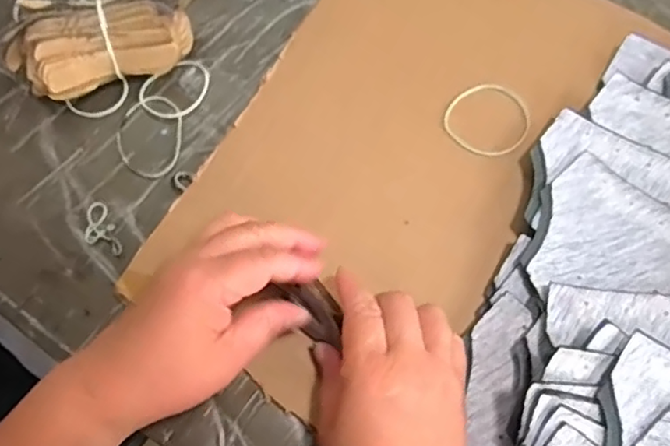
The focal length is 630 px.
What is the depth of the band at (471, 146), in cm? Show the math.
Edges: (441, 120), (531, 120)
Actual span ≈ 6.2 cm
Apparent span = 531 − 441 = 90 px
Depth = focal length × actual span ÷ apparent span = 630 × 6.2 ÷ 90 = 43.4 cm
